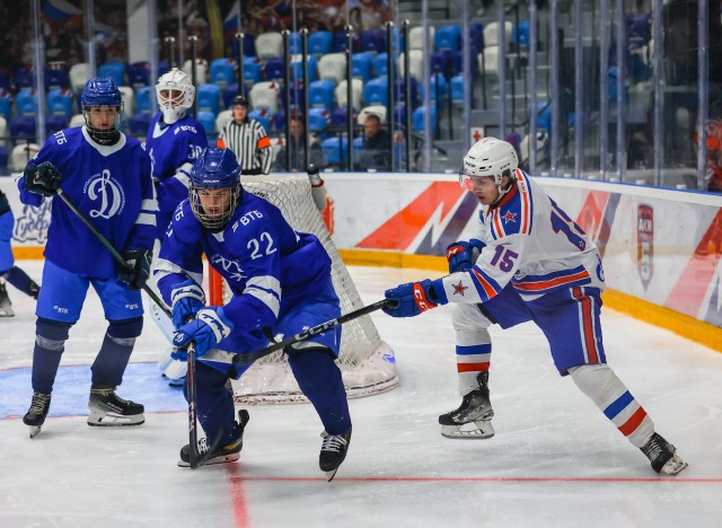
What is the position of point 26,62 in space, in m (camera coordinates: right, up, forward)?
(-2.62, 1.57, 18.22)

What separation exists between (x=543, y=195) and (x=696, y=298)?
3660mm

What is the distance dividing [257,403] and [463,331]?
1.14m

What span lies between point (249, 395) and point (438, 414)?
704 millimetres

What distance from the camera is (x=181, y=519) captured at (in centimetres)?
567

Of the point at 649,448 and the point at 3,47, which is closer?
the point at 649,448

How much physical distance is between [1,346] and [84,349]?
0.41 meters

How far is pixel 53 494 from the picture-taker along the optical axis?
6108mm

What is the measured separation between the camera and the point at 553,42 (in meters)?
14.1

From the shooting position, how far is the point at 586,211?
41.0 ft

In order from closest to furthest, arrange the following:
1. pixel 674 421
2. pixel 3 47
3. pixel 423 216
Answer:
pixel 674 421 < pixel 423 216 < pixel 3 47

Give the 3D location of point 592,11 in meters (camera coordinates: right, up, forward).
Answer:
(1.31, 1.42, 13.13)

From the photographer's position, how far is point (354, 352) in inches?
334

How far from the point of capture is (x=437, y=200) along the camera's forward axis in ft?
49.8

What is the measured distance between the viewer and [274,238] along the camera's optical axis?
19.2 ft

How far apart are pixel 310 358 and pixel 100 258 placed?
4.68ft

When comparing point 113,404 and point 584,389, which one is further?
point 113,404

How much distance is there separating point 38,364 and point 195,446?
1.30 metres

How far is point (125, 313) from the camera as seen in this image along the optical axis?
7.45 meters

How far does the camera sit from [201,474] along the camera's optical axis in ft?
21.1

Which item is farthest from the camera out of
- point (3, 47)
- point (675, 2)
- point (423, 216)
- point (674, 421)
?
point (3, 47)

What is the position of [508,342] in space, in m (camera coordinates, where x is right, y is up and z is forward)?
(0.65, -0.35, 10.28)

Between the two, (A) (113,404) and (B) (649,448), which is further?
(A) (113,404)
